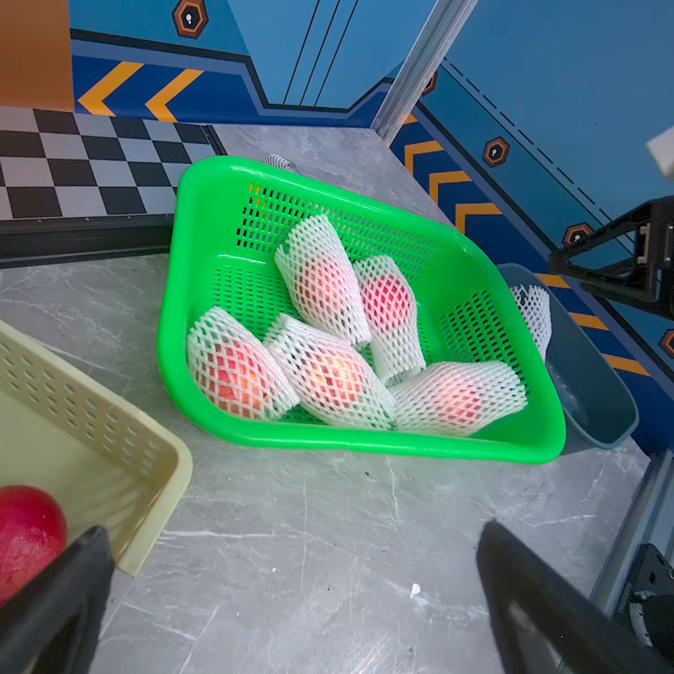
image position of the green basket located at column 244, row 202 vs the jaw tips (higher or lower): Higher
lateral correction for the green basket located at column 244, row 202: Left
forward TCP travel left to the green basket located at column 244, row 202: 33.9 centimetres
